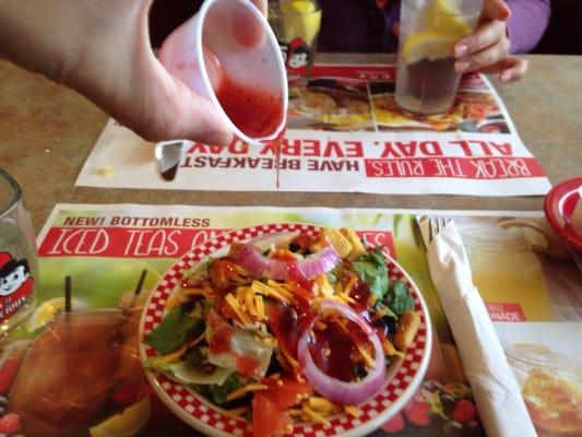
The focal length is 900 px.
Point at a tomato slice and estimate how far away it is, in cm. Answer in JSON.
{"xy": [285, 390], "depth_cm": 52.3}
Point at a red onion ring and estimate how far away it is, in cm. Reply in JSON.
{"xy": [334, 384], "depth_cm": 52.1}
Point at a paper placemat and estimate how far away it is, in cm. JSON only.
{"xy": [345, 146], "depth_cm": 77.9}
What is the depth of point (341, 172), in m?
0.746
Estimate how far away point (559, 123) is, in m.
0.817
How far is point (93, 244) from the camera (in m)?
0.663
